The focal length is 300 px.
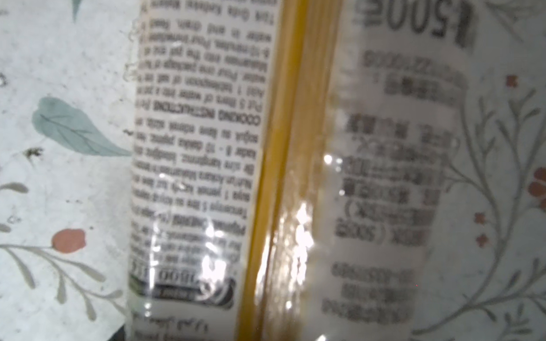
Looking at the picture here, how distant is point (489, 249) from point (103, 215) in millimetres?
121

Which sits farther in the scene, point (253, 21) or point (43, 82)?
point (43, 82)

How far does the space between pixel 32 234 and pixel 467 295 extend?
139mm

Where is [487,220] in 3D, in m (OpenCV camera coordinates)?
(0.066, 0.014, 0.096)

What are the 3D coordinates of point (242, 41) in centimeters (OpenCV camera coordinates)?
(-0.6, -2.4, 6.0)

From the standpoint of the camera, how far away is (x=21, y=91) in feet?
0.281

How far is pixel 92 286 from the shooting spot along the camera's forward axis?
9.3cm

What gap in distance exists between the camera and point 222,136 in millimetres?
59

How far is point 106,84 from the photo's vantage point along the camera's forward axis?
0.087m

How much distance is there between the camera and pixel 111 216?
0.298 ft

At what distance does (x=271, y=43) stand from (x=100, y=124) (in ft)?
0.197

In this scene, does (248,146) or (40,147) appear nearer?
(248,146)

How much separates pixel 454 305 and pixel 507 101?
61 mm

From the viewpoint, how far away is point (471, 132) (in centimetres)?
9.2

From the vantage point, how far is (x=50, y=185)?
8.9 centimetres

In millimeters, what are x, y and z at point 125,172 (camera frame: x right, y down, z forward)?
(-46, 0, 90)

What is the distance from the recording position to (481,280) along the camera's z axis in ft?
0.320

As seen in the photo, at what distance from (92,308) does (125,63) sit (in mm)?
73

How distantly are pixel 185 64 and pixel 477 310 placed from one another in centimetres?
11.0

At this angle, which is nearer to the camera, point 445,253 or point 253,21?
point 253,21

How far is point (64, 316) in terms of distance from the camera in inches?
3.69
